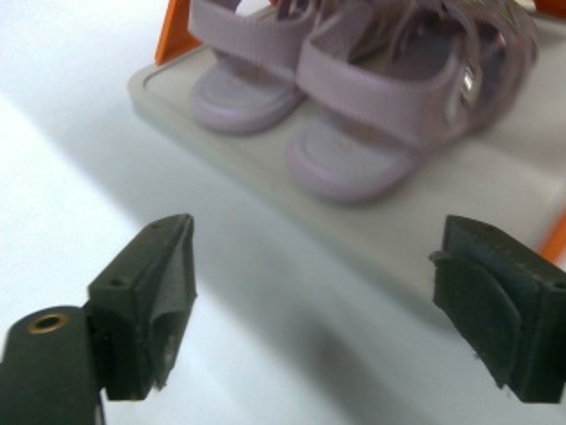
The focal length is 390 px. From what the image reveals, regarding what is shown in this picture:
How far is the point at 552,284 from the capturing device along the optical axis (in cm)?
6.9

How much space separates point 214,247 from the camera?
17.3cm

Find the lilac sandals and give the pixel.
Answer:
(367, 80)

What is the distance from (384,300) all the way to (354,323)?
16 mm

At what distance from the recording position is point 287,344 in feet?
0.48

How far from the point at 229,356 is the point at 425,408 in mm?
71

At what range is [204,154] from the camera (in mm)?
203

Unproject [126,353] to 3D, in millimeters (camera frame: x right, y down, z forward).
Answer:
(-28, 25, 68)

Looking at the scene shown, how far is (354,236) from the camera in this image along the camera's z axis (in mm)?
164

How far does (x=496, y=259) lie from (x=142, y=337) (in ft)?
0.23

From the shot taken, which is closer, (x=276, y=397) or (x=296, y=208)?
(x=276, y=397)

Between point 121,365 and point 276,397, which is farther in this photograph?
point 276,397

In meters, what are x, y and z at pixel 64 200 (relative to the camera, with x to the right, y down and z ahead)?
(-0.110, -0.006, 0.192)

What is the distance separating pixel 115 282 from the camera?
69 millimetres

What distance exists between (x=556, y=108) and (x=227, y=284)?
0.670 feet

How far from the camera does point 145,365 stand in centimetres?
7.0

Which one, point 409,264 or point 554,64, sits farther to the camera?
point 554,64

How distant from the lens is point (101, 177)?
201 millimetres
